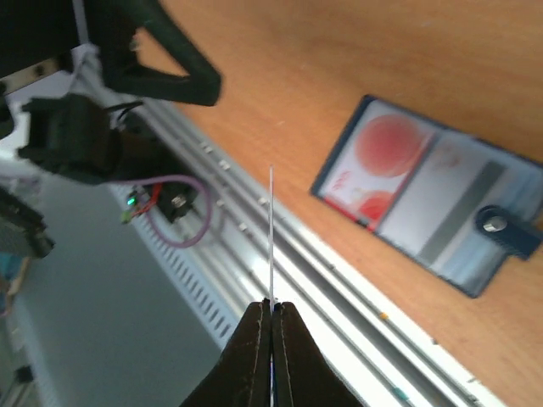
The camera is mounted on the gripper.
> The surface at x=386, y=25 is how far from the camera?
29.4 cm
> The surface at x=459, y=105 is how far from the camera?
25.5 cm
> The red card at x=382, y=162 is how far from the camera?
27.5 cm
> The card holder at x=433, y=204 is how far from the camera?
24.8 cm
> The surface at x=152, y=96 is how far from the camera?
16.6 cm
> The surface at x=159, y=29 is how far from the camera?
13.9 cm
